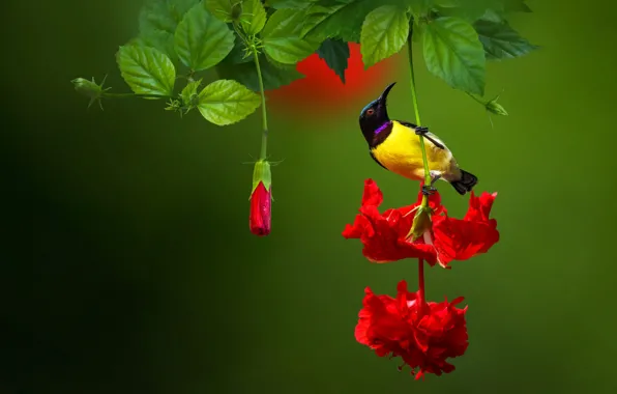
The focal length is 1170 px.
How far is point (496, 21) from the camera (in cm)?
69.8
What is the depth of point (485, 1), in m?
0.651
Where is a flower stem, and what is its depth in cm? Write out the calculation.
Position in the image: (417, 113)
Edges: (409, 28), (428, 204)
Size in the image = √((428 − 409)² + (204 − 28)²) = 177 px
Real size ≈ 9.7 cm
Depth = focal length × real size / size in the image = 1170 × 9.7 / 177 = 64.1 cm
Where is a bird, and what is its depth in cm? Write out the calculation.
Position in the image: (408, 150)
Edges: (360, 112), (470, 191)
Size in the image = √((470 − 360)² + (191 − 112)²) = 135 px
Real size ≈ 7.7 cm
Depth = focal length × real size / size in the image = 1170 × 7.7 / 135 = 66.7 cm
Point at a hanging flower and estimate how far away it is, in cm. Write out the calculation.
Position in the image: (434, 240)
Edges: (345, 227), (498, 233)
Size in the image = √((498 − 345)² + (233 − 227)²) = 153 px
Real size ≈ 8.5 cm
Depth = focal length × real size / size in the image = 1170 × 8.5 / 153 = 65.0 cm
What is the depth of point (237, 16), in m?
0.713
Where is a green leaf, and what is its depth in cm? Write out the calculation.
Position in the image: (251, 74)
Edges: (216, 71), (303, 77)
Size in the image = √((303 − 216)² + (77 − 71)²) = 87 px
Real size ≈ 5.8 cm
Depth = focal length × real size / size in the image = 1170 × 5.8 / 87 = 78.0 cm
